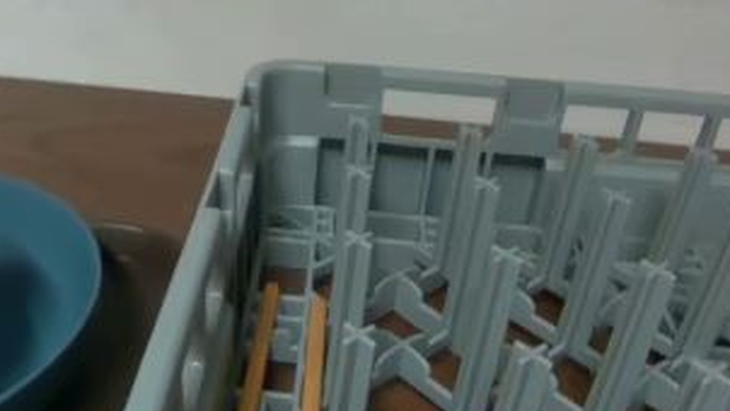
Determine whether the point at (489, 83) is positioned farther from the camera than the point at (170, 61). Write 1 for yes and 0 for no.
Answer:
0
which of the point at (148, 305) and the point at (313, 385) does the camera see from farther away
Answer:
point at (148, 305)
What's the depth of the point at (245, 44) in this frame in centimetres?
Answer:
59.4
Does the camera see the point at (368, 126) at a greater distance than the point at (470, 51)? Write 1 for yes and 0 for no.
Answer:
0
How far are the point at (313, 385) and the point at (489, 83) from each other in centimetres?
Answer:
19.2
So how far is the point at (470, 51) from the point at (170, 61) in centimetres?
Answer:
22.7
